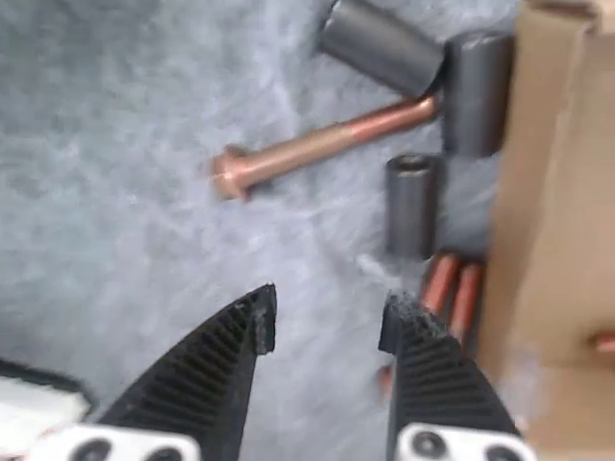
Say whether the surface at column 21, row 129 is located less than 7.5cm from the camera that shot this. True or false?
false

